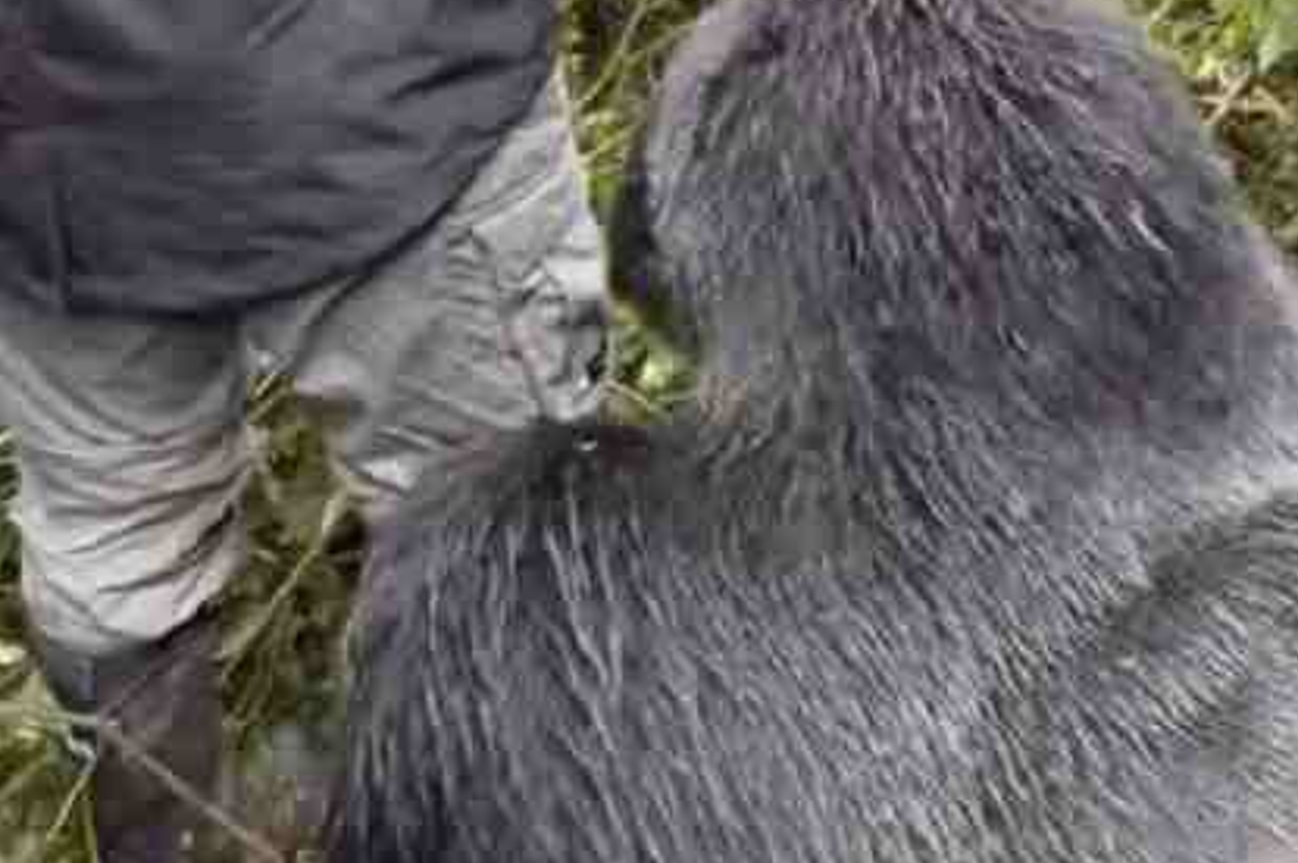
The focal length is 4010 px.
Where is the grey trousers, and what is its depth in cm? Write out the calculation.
Position in the image: (336, 348)
Opposite edges: (17, 504), (598, 254)
Size in the image = √((598 − 17)² + (504 − 254)²) = 633 px
Real size ≈ 49.8 cm
Depth = focal length × real size / size in the image = 4010 × 49.8 / 633 = 315.5 cm
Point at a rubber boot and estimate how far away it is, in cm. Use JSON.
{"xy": [145, 808], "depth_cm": 327.7}
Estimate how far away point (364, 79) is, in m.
2.790
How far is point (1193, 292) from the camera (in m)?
2.616
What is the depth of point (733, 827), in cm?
249.0
